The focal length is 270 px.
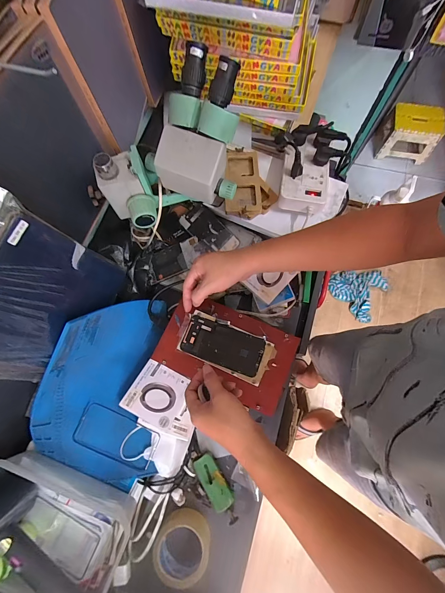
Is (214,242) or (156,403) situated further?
(214,242)

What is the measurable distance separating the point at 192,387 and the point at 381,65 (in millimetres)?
1220

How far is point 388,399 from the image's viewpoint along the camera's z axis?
398mm

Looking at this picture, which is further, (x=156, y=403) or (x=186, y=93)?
(x=156, y=403)

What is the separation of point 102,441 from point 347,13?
4.457 ft

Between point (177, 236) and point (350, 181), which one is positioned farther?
point (350, 181)

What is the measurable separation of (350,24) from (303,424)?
58.35 inches

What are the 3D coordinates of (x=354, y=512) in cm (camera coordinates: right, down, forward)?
(15.9, 26.2, 32.8)

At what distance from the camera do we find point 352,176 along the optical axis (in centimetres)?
179.4

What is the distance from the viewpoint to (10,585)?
403mm

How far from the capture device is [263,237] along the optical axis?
0.644 metres

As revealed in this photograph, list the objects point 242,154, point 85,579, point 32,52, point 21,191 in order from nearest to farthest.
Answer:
point 32,52 → point 85,579 → point 21,191 → point 242,154

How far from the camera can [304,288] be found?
1.985 feet

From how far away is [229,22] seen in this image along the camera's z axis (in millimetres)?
514

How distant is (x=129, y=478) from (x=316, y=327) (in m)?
1.123

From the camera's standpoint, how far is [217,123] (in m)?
0.436

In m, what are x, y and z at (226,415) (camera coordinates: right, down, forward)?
(0.006, 0.166, 0.378)

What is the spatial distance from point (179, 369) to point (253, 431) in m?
0.220

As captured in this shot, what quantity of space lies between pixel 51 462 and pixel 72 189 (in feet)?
1.742

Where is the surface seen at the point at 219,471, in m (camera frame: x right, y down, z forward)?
(-0.007, 0.343, 0.530)

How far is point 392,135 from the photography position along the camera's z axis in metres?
1.548

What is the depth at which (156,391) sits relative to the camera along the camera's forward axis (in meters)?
0.534

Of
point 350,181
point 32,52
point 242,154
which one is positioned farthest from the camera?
point 350,181
